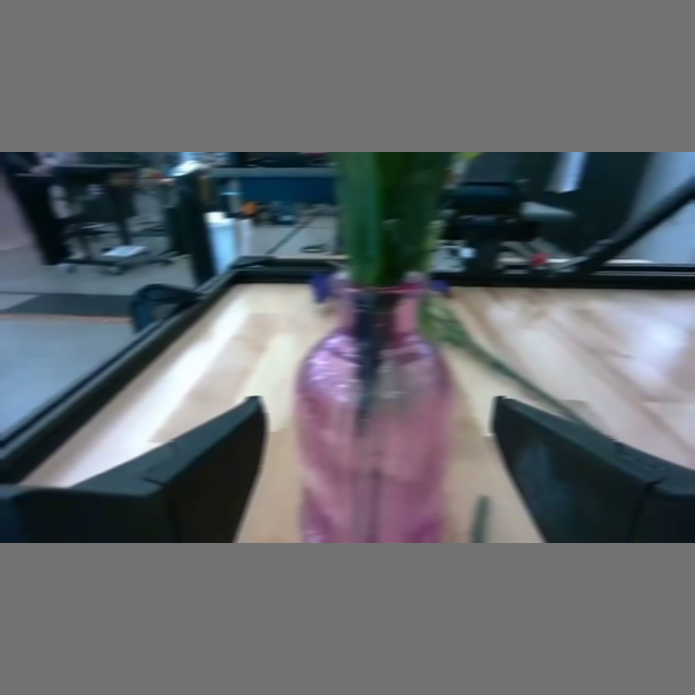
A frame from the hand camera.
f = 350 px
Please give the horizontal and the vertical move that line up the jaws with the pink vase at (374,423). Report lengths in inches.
Left 0.1 in and down 0.2 in
